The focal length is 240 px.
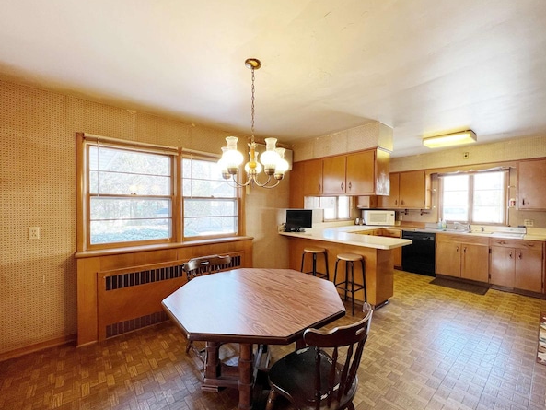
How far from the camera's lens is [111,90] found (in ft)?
8.10

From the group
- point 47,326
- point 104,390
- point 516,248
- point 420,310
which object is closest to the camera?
point 104,390

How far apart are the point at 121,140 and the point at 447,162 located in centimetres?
569

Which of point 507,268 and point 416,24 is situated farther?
point 507,268

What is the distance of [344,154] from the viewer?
3711 mm

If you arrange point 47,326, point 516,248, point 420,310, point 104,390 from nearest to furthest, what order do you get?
point 104,390 < point 47,326 < point 420,310 < point 516,248

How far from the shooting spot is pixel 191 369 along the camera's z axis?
2.12 meters

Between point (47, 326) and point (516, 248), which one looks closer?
point (47, 326)

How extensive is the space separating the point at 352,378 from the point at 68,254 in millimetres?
2917

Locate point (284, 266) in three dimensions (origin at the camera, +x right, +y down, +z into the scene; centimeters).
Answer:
(21, 114, 444)

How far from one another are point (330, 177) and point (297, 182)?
28.1 inches

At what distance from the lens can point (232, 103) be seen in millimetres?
2725

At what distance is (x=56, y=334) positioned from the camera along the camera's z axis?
8.28ft

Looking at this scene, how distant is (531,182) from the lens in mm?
3898

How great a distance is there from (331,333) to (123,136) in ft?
9.96

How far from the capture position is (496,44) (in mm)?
1638

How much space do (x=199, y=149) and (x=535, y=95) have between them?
12.7ft

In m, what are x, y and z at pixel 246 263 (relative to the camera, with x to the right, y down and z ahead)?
(-0.41, 0.91, 3.74)

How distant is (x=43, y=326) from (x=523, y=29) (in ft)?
15.1

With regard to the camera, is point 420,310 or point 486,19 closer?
point 486,19

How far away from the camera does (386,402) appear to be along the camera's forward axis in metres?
1.71

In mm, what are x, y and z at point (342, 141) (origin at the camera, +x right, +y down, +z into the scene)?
(1085, -976, 3732)

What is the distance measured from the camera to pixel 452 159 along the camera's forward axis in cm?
482
